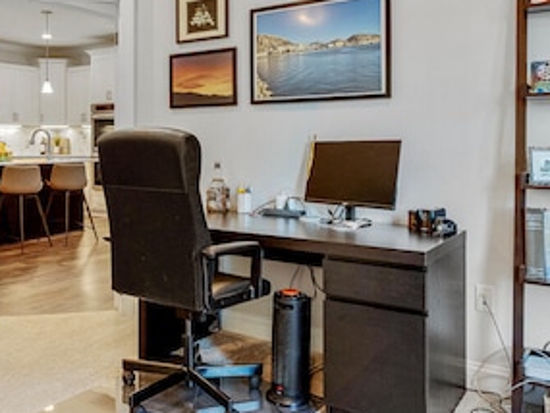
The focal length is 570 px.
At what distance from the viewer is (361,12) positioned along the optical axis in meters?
2.86

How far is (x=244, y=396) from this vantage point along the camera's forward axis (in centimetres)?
257

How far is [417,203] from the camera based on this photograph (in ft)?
9.24

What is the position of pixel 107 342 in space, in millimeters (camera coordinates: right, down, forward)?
(-947, 750, 3140)

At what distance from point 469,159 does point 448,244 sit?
48cm

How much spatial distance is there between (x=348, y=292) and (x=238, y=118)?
4.57ft

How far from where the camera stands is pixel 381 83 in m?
2.85

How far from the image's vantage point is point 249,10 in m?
3.19

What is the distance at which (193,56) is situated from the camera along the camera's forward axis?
339 centimetres

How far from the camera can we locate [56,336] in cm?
319

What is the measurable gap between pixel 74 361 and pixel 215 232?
1046 millimetres

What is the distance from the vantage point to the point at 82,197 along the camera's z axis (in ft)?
21.1

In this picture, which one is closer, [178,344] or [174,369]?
[174,369]

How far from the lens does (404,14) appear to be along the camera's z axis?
2.79 meters

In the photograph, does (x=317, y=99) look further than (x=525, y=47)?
Yes

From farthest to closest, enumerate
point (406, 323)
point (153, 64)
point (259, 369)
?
point (153, 64), point (259, 369), point (406, 323)

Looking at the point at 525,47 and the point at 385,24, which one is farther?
the point at 385,24

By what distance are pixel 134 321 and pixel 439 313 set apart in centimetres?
196

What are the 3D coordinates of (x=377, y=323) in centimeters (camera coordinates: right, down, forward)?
(37, 43, 226)

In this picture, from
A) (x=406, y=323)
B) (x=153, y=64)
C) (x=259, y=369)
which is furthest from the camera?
(x=153, y=64)

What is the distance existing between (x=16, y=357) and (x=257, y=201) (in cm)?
153

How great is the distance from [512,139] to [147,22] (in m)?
2.23

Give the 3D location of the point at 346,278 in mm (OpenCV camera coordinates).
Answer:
(260, 272, 2307)
